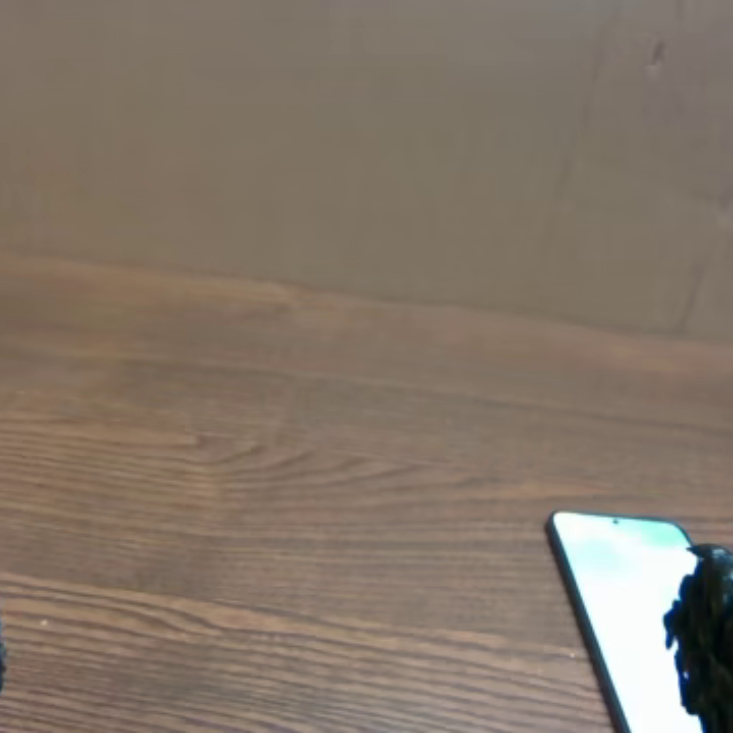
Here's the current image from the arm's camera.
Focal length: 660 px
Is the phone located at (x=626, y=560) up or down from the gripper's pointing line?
Down
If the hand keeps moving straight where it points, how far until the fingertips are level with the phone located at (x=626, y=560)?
18.9 cm
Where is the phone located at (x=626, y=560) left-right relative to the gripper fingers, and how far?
Right 15.9 cm
